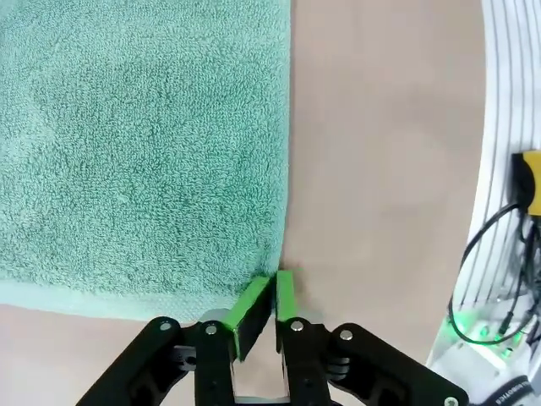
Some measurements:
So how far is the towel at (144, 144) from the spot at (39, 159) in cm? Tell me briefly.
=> Straight line: 5.8 cm.
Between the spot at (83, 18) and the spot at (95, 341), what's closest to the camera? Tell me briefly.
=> Looks like the spot at (83, 18).
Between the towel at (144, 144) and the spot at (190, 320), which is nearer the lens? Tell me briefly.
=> The towel at (144, 144) is in front.
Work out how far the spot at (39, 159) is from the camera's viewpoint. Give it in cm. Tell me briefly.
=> 11.8 cm or so.
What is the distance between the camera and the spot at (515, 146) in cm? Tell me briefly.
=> 31.1 cm from the camera.
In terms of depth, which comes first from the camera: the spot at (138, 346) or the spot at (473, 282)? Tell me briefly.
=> Going with the spot at (138, 346).
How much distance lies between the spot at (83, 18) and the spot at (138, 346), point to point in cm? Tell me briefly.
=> Roughly 14.3 cm in a straight line.
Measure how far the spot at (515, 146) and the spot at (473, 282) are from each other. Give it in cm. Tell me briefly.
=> About 19.4 cm.
